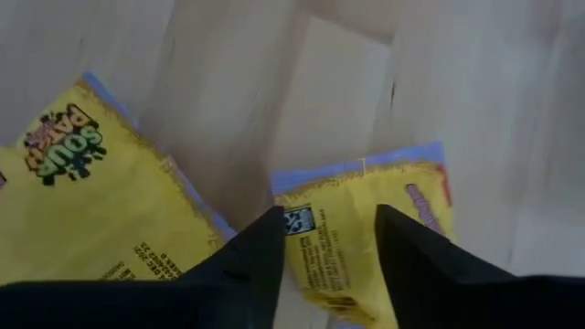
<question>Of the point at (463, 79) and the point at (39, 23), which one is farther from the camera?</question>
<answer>The point at (463, 79) is farther.</answer>
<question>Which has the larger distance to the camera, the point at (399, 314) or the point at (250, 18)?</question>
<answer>The point at (250, 18) is further.</answer>
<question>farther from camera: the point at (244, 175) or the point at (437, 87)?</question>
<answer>Probably the point at (437, 87).</answer>
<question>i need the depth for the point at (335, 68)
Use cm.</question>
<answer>Roughly 12.6 cm from the viewpoint.</answer>
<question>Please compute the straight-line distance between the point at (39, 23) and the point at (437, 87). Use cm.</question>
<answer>Roughly 15.7 cm in a straight line.</answer>
